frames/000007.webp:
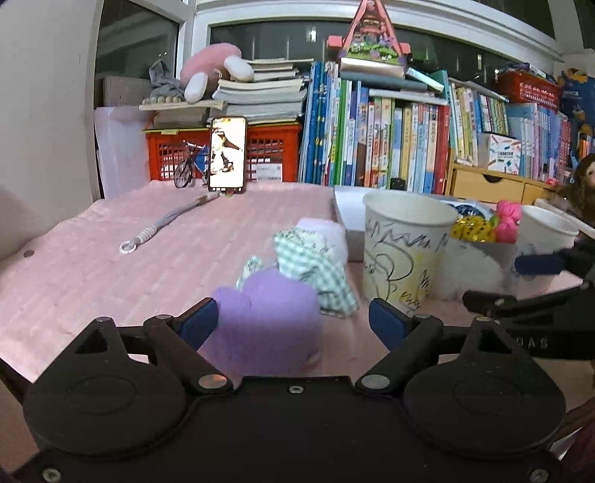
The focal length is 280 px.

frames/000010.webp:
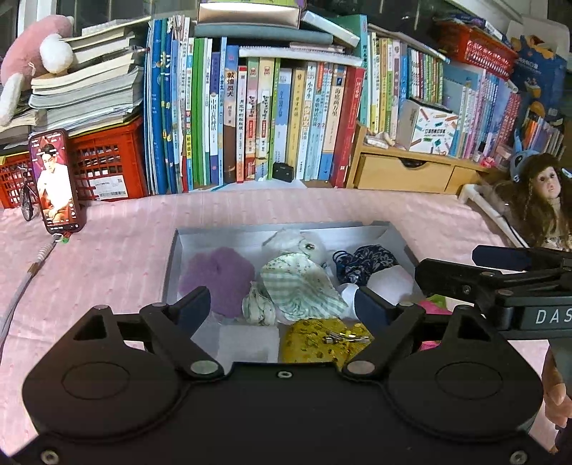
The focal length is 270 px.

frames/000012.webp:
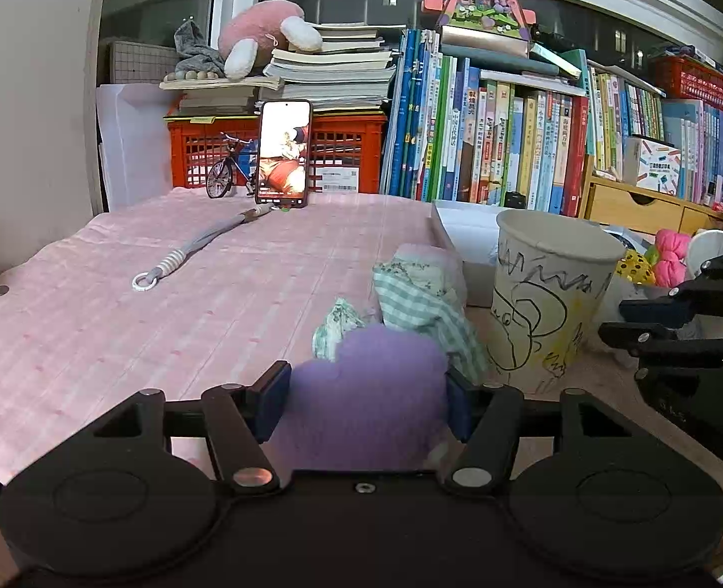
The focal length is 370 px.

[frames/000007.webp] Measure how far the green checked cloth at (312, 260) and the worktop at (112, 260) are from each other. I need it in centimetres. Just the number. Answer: 24.0
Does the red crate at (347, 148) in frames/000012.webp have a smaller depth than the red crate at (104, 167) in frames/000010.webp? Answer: no
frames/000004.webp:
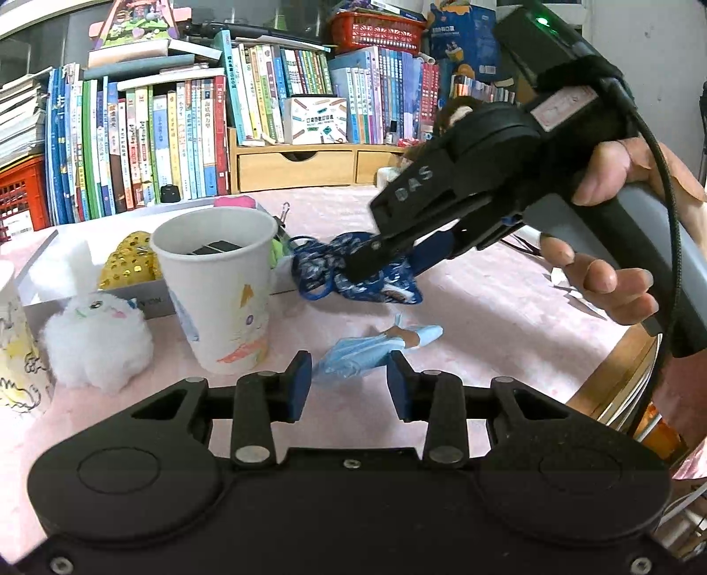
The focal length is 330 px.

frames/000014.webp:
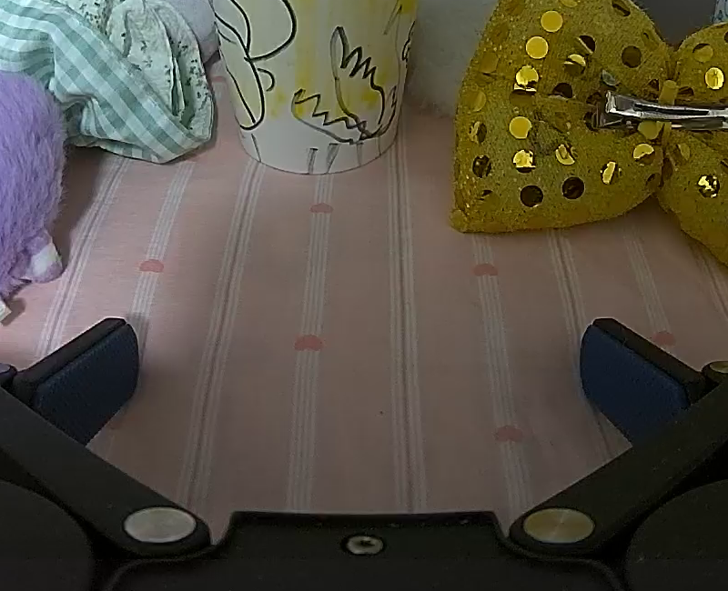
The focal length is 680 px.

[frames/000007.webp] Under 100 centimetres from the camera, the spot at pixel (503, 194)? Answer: yes
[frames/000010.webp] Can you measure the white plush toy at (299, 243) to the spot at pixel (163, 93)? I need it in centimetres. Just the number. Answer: 29.2
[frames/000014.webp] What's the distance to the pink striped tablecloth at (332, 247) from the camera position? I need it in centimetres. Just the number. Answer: 18.1
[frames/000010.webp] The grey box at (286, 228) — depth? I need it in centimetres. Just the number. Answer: 34.4
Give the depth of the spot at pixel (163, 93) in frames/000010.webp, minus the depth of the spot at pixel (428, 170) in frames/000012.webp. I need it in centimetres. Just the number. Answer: -26.6
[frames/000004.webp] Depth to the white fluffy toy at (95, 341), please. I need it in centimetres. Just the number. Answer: 15.7
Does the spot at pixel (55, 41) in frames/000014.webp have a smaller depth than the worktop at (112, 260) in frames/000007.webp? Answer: yes
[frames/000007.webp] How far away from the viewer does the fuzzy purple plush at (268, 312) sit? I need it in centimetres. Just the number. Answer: 15.5
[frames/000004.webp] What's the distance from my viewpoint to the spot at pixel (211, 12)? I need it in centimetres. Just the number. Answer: 57.4
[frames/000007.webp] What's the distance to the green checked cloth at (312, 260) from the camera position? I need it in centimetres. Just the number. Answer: 18.2
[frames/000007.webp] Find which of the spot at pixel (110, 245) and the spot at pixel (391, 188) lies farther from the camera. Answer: spot at pixel (391, 188)
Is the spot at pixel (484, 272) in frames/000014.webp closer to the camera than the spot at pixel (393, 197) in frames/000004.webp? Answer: no
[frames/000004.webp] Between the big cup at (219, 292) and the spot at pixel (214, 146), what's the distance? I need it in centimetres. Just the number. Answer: 50.0
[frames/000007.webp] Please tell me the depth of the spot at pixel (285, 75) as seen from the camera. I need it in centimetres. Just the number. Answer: 54.8
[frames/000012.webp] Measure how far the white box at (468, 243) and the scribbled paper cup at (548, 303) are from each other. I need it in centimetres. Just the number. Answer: 25.3
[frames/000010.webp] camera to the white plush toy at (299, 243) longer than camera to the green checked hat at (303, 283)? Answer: yes
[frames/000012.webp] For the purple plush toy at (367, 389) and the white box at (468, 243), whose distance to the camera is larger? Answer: white box
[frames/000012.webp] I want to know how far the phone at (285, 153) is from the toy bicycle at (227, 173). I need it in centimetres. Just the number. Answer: 12.0
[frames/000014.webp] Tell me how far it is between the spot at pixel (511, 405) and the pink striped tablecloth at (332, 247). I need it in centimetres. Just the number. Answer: 6.5
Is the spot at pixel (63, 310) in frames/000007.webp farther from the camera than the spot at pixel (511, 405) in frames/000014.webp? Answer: yes
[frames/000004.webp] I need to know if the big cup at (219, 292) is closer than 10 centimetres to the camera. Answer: no
